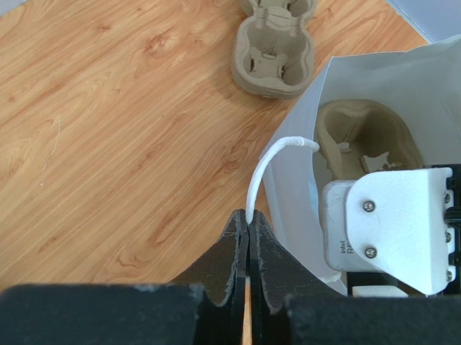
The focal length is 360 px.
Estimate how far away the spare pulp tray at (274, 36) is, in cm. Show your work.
Real size ≈ 9.9 cm
Opposite edges: (236, 33), (310, 36)
Size in the image = √((310 − 236)² + (36 − 33)²) = 74 px
Depth = focal length × real size / size in the image = 360 × 9.9 / 74 = 48.2 cm
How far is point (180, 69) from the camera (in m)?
0.494
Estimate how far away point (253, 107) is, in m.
0.506
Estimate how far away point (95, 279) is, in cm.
40.7
